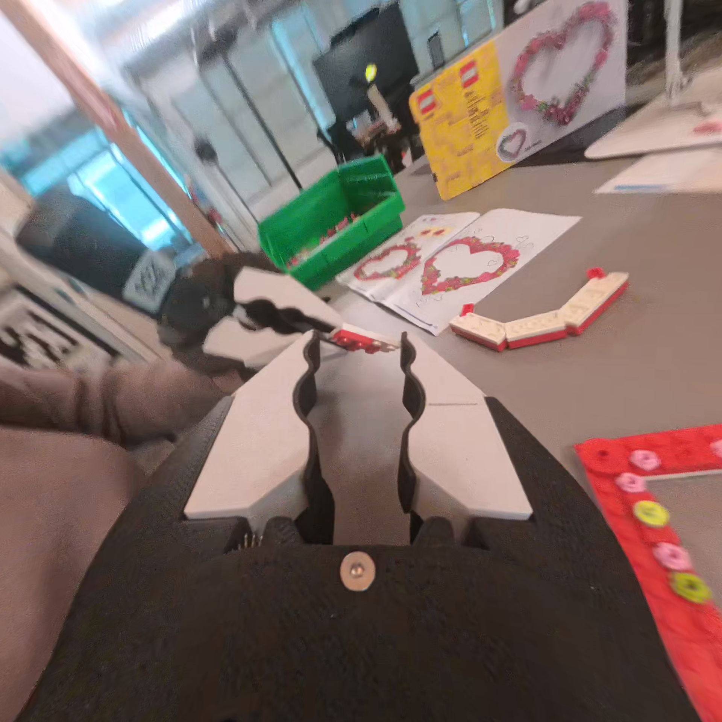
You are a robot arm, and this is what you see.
estimated depth of pixel (364, 282) - 16 in
closer to camera (pixel (267, 466) vs pixel (636, 459)) - pixel (267, 466)
pixel (70, 321) distance from lens - 36 in
range pixel (364, 282) to pixel (108, 242) - 11 in
pixel (70, 321) to pixel (255, 436) dist - 47 in
depth reading for pixel (214, 549) - 2 in
distance from camera to pixel (255, 436) - 3 in
pixel (108, 242) range from camera - 7 in
